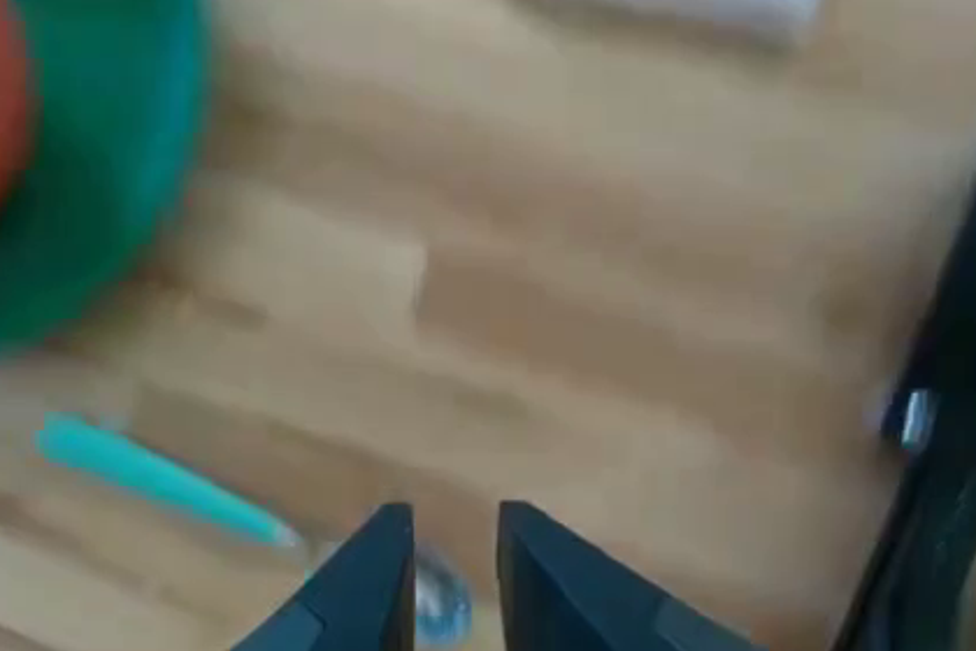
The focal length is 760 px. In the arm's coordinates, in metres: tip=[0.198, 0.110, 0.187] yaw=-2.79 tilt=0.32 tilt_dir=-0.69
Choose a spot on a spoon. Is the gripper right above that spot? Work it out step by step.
Spoon: pixel (228, 512)
Where the gripper would land: (502, 410)
Gap right in the picture: about -0.113 m
Gap up in the picture: about -0.044 m
Picture right, in the arm's axes = (cos(yaw), sin(yaw)) = (cos(-2.79), sin(-2.79)) = (-0.939, -0.344)
Picture up, in the arm's axes = (-sin(yaw), cos(yaw)) = (0.344, -0.939)
Move = gap right * picture right + gap up * picture up = -0.113 * (-0.939, -0.344) + (-0.044) * (0.344, -0.939) = (0.091, 0.080) m
Target = tip + move = (0.198, 0.110) + (0.091, 0.080) = (0.289, 0.190) m
Distance to move = sqrt(0.091^2 + 0.080^2) = 0.121 m
Lined up (within 0.02 m)? 0.121 >= 0.02, so no
